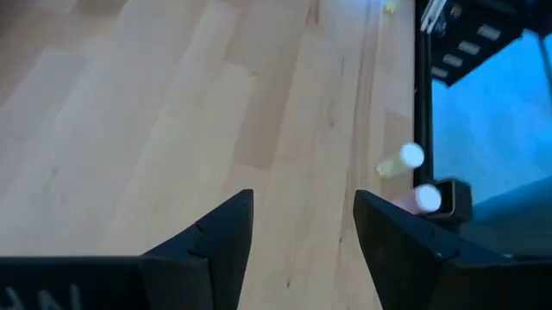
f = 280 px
To be level with the white cap at pixel (410, 154), the gripper must still advance 19.2 centimeters.
The left-right offset of the white cap at pixel (410, 154) with respect to the end effector is 13.5 centimeters right.
